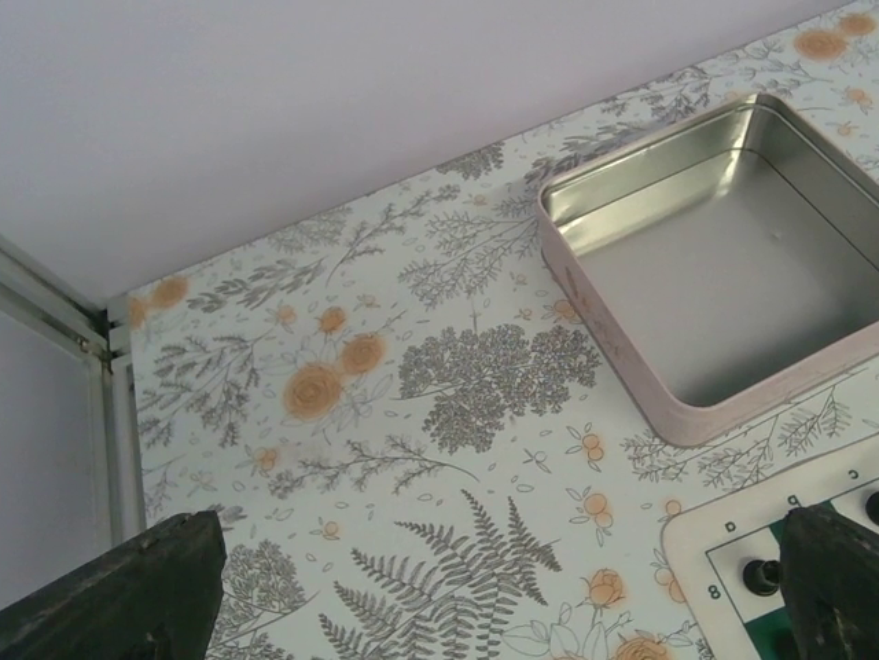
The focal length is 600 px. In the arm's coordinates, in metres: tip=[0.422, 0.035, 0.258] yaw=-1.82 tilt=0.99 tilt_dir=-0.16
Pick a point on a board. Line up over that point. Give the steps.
Board: at (725, 535)
Spot straight below the gripper: (562, 642)
Error right in the picture ≈ 0.090 m
Error up in the picture ≈ 0.050 m
Picture right, in the arm's axes = (cos(yaw), sin(yaw)) = (cos(-1.82), sin(-1.82)) = (-0.247, -0.969)
Picture up, in the arm's axes = (-sin(yaw), cos(yaw)) = (0.969, -0.247)
Move = error right × picture right + error up × picture up = 0.090 × (-0.247, -0.969) + 0.050 × (0.969, -0.247) = (0.026, -0.100) m
Goal = tip + move = (0.422, 0.035) + (0.026, -0.100) = (0.448, -0.065) m
Length of the move = √(0.026² + (-0.100)²) = 0.103 m
Lined up to begin with (within 0.02 m)? 0.103 ≥ 0.02, so no
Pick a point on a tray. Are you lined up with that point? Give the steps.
Tray: at (745, 267)
Spot straight below the gripper: (562, 642)
Error right in the picture ≈ 0.137 m
Error up in the picture ≈ 0.223 m
Picture right, in the arm's axes = (cos(yaw), sin(yaw)) = (cos(-1.82), sin(-1.82)) = (-0.247, -0.969)
Picture up, in the arm's axes = (-sin(yaw), cos(yaw)) = (0.969, -0.247)
Move = error right × picture right + error up × picture up = 0.137 × (-0.247, -0.969) + 0.223 × (0.969, -0.247) = (0.182, -0.188) m
Goal = tip + move = (0.422, 0.035) + (0.182, -0.188) = (0.604, -0.153) m
Length of the move = √(0.182² + (-0.188)²) = 0.262 m
Lined up (within 0.02 m)? 0.262 ≥ 0.02, so no
